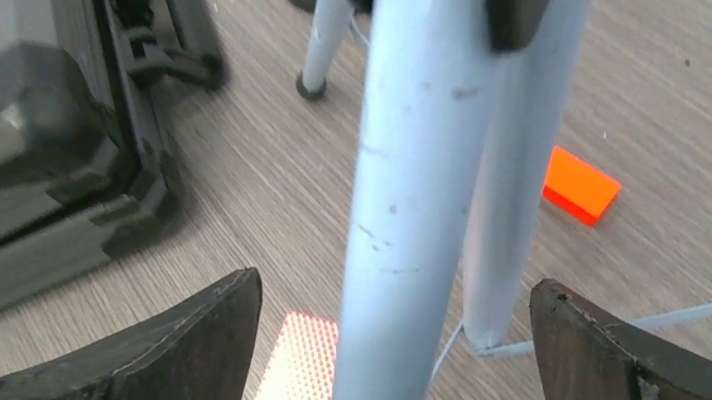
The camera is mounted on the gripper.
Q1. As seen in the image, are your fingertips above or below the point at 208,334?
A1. Above

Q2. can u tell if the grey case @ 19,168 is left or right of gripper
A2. Left

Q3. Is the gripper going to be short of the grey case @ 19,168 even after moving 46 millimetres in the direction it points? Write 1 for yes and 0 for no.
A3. 1

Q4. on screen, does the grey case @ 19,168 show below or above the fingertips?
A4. Above

